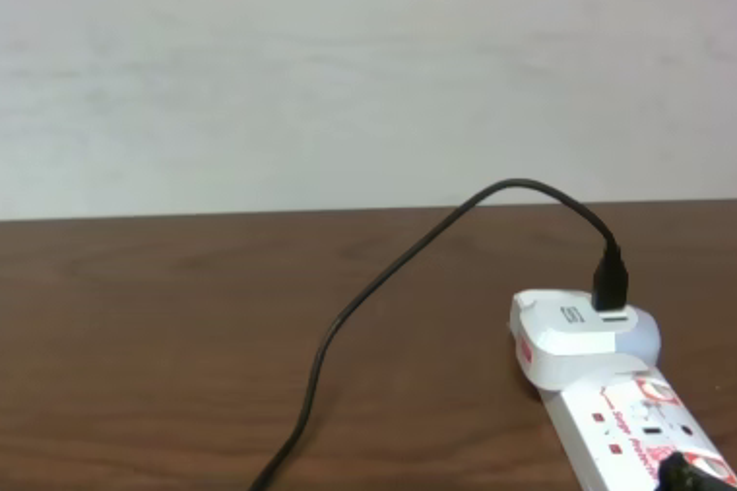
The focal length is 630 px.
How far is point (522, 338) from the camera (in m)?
0.351
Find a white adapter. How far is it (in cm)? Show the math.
Position in the image: (588, 350)
Opposite edges: (567, 454), (679, 400)
Span in pixels = √((679 - 567)² + (454 - 400)²) = 124 px
Physical span ≈ 6.7 cm
Distance = focal length · physical span / span in pixels = 630 · 6.7 / 124 = 34.0 cm
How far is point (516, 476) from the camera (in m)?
0.320
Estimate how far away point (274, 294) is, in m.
0.489
